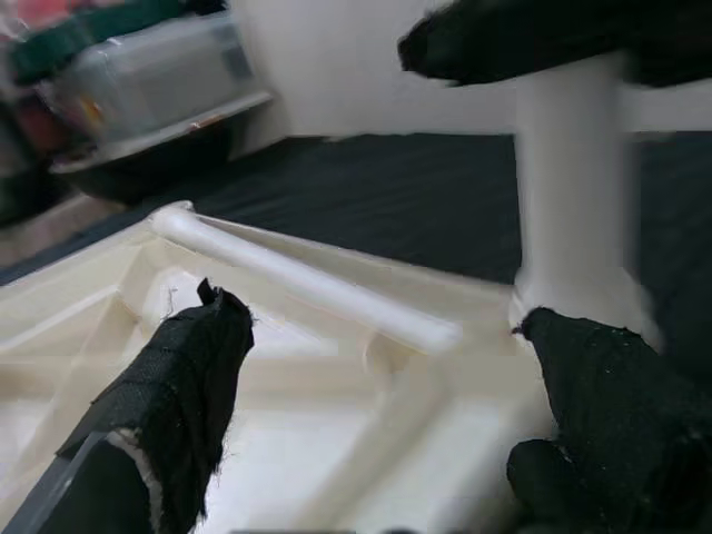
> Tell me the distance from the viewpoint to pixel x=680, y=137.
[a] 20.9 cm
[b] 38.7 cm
b
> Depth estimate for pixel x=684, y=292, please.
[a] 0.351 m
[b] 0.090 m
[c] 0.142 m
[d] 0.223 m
d
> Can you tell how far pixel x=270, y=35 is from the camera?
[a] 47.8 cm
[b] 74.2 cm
b
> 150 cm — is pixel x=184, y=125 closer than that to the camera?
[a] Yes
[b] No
a
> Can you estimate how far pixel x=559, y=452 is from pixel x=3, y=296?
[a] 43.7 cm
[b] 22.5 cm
a
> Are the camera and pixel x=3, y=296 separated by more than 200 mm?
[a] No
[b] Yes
b
